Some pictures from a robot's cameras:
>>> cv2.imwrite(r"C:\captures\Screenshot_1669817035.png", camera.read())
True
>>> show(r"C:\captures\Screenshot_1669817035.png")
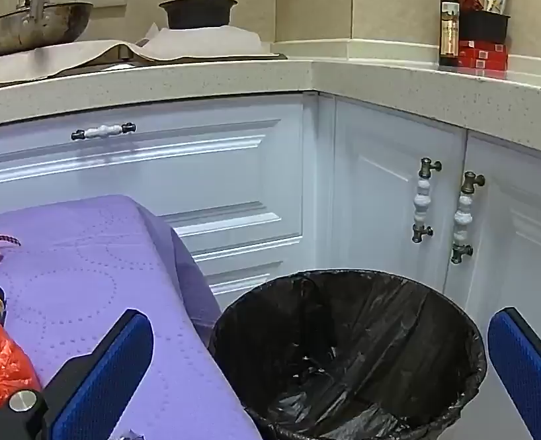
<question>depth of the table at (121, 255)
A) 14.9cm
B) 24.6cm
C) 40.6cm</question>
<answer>C</answer>
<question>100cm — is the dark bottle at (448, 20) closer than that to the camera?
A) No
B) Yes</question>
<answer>B</answer>
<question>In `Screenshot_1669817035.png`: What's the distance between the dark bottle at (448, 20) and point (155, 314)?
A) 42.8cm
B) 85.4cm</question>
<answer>B</answer>
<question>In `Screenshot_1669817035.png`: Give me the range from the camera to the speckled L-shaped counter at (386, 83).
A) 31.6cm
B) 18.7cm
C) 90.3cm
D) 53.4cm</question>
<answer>D</answer>
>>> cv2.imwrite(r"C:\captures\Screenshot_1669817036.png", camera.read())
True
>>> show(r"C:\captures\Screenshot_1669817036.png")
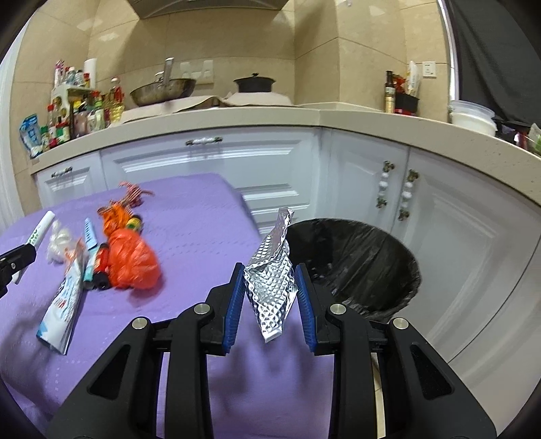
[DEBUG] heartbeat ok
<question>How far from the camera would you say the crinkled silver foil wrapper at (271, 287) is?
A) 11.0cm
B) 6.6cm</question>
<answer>A</answer>
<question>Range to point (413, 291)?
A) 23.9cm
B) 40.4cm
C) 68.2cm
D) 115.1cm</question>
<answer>A</answer>
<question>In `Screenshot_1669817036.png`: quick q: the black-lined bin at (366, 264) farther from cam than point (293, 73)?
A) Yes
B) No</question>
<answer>B</answer>
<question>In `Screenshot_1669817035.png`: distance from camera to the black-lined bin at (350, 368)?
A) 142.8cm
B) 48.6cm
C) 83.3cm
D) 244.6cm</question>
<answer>B</answer>
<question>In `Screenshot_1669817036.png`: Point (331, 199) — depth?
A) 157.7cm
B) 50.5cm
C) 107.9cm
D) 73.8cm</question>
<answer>D</answer>
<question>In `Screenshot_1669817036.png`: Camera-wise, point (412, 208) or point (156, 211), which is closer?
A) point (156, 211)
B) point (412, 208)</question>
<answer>A</answer>
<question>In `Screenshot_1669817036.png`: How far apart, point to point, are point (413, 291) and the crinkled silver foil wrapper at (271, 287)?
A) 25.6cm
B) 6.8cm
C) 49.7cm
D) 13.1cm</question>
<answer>A</answer>
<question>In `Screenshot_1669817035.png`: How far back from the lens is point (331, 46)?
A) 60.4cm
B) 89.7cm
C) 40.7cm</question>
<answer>B</answer>
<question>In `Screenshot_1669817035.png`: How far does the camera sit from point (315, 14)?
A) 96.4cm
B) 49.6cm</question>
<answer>A</answer>
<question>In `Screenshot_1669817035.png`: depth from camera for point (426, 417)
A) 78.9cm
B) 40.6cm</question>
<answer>B</answer>
